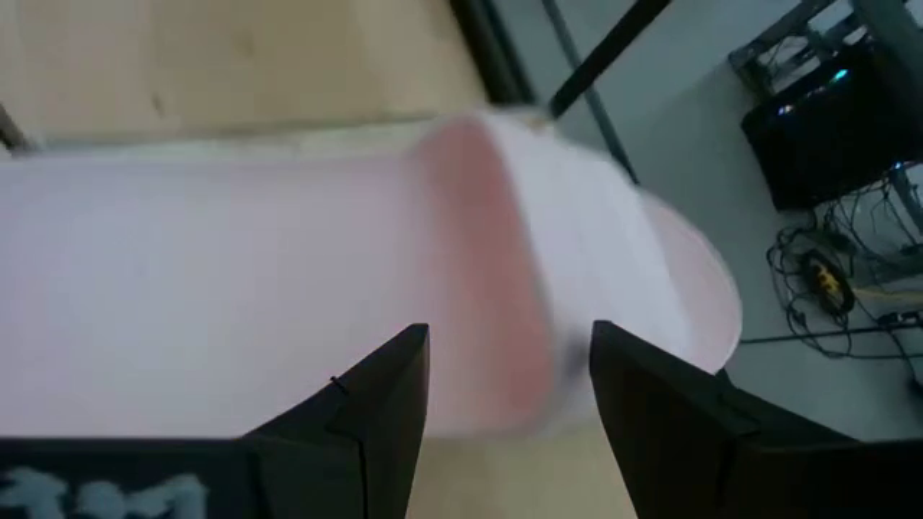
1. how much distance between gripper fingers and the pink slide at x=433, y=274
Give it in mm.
67
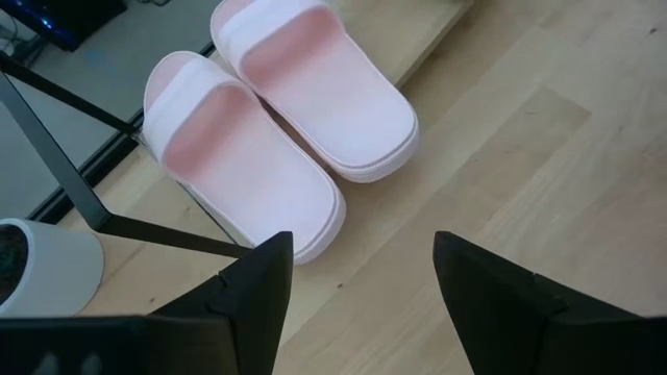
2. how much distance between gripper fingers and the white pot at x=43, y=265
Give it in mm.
355
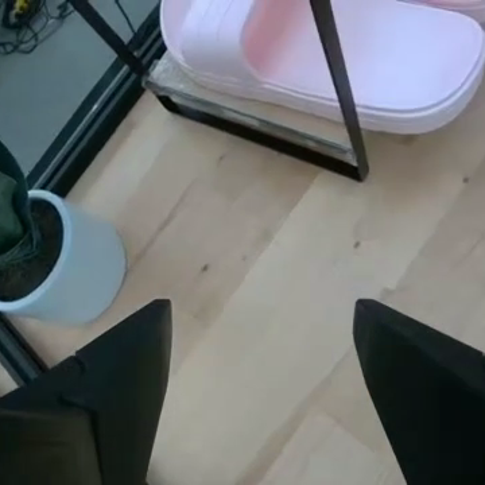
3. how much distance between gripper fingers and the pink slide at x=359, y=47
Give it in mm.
237
